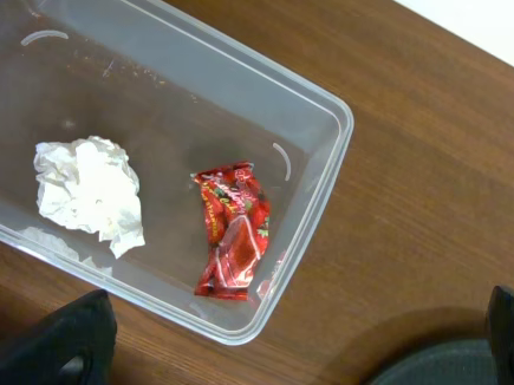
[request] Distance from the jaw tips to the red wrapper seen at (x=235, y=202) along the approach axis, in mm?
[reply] 207 mm
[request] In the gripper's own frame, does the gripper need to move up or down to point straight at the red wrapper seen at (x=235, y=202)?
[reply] Down
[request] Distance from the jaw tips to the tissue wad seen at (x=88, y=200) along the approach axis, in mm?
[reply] 184 mm
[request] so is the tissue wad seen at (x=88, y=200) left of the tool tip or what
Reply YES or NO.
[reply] YES
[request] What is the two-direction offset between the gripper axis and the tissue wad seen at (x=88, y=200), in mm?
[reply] Left: 167 mm, then down: 76 mm
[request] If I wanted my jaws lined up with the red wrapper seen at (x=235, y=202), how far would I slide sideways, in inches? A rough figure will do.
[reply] Left: 2 in
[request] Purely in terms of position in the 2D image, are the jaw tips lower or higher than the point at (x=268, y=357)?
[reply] Higher
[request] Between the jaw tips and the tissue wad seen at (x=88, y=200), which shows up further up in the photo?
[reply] The tissue wad seen at (x=88, y=200)
